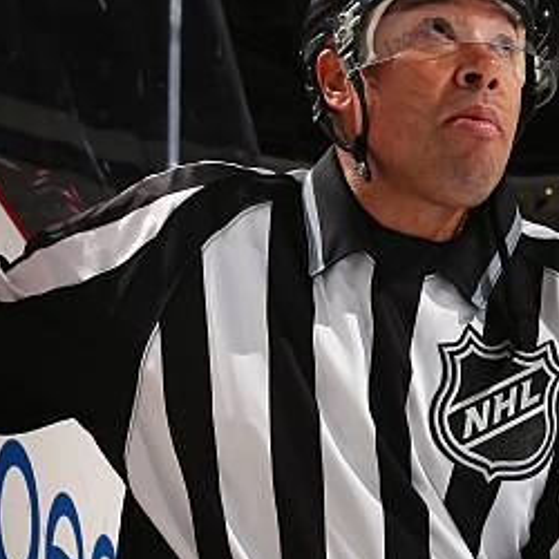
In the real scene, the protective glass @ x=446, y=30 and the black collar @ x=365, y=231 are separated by 0.25 m, point to point.
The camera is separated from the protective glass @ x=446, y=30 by 2.50 m.
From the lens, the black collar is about 2.47 m away.
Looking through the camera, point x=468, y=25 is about 2.50 m away.
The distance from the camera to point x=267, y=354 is 2.33 m.
